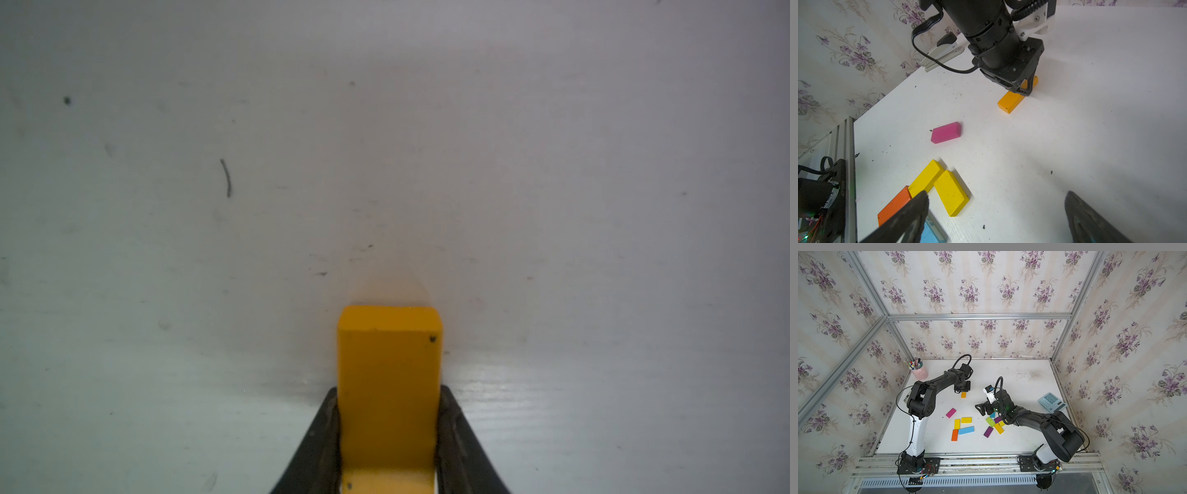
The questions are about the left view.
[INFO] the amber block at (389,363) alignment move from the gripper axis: 0.0 inches left, then 1.0 inches up
